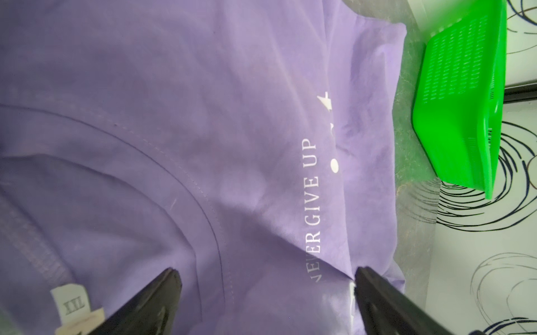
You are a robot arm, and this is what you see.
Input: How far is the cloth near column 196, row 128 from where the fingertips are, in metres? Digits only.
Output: 0.088
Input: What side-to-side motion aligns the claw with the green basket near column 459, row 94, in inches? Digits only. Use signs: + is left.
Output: -11.9
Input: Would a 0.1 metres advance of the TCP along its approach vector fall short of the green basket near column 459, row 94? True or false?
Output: True
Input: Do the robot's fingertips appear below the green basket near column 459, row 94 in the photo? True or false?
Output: True
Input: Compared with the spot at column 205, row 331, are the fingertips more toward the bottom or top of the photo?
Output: Top
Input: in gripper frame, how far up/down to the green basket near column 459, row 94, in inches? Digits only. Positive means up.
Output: 2.1
